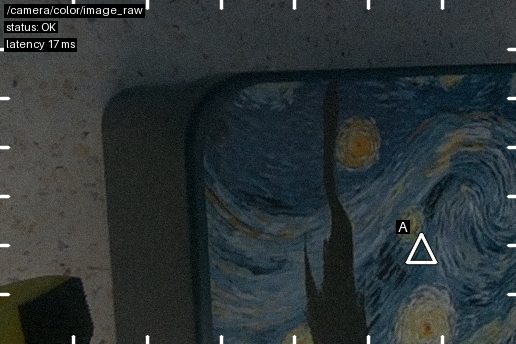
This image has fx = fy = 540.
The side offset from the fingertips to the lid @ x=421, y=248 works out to 1.9 centimeters right.
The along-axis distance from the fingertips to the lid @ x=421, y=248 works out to 4.0 centimeters.
